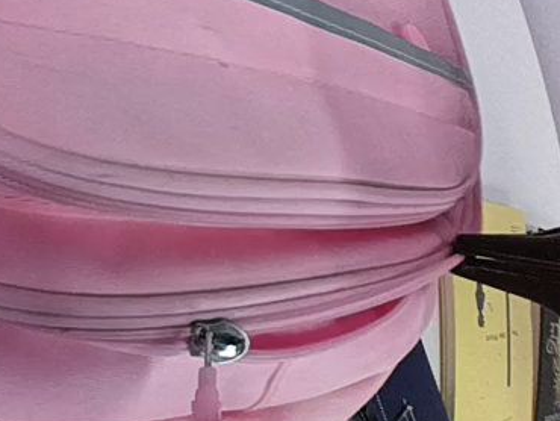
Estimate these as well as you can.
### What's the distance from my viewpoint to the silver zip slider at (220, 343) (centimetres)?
10.7 cm

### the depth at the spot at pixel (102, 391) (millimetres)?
103 mm

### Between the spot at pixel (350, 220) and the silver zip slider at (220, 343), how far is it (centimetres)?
5.3 cm

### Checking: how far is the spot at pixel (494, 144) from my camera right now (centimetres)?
49.3 cm

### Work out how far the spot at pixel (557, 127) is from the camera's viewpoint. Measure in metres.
0.653 m

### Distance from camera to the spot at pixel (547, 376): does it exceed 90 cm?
no

